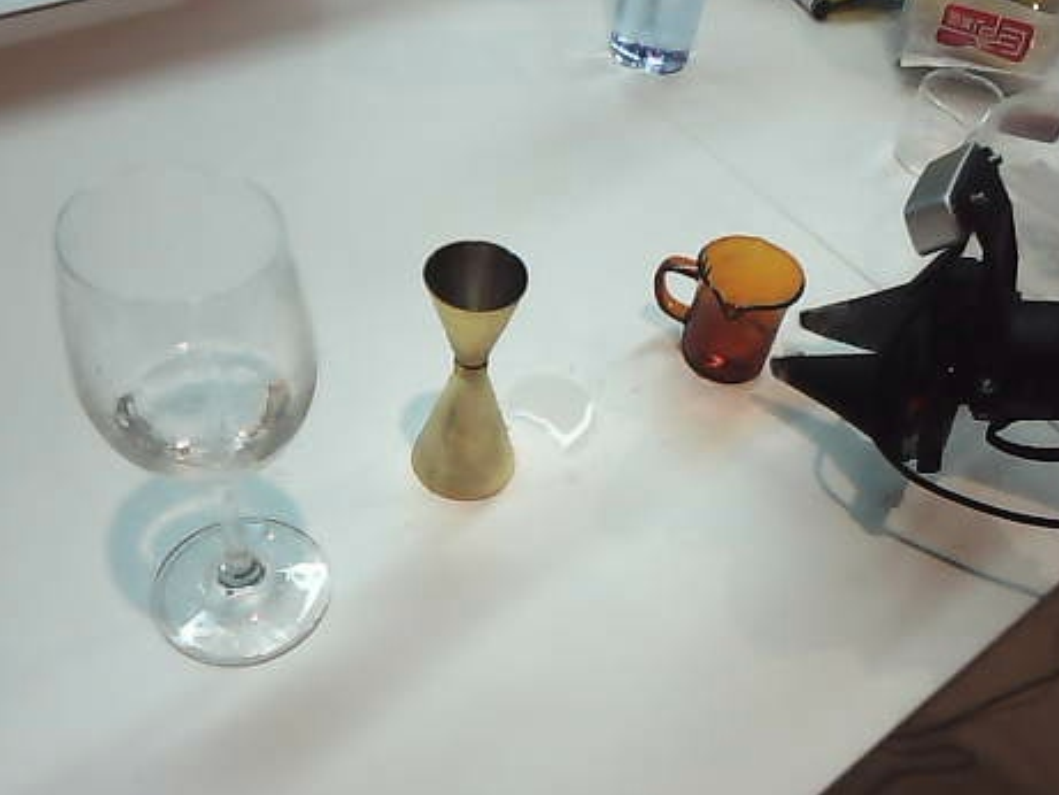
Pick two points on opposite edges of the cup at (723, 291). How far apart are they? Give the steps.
Physical size ≈ 7.5 cm
Opposite edges: (687, 360), (752, 238)
Size in the image = √((752 − 687)² + (360 − 238)²) = 138 px
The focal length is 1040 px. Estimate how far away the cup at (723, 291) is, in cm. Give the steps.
Distance from the camera = focal length × physical size ÷ size in the image = 1040 × 7.5 ÷ 138 = 56.5 cm
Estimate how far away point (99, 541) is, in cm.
46.7
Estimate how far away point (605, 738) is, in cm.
44.4
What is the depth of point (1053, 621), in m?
1.325
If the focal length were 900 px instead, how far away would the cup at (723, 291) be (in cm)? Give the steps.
Distance from the camera = focal length × physical size ÷ size in the image = 900 × 7.5 ÷ 138 = 48.9 cm
